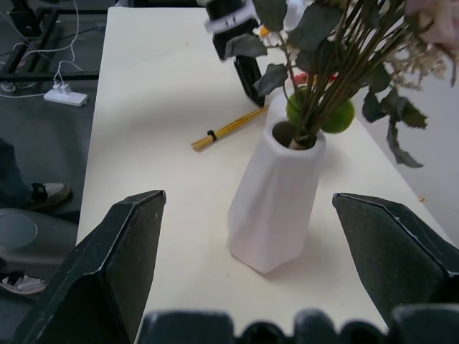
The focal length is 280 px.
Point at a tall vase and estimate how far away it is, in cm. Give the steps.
Position in the image: (270, 211)
Endpoints: (245, 173), (313, 200)
Apparent size = √((313 - 245)² + (200 - 173)²) = 73 px
Actual size ≈ 5.7 cm
Depth = focal length · actual size / apparent size = 280 · 5.7 / 73 = 21.9 cm
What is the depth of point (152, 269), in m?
0.088
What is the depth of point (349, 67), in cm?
14.8
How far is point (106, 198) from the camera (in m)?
0.319
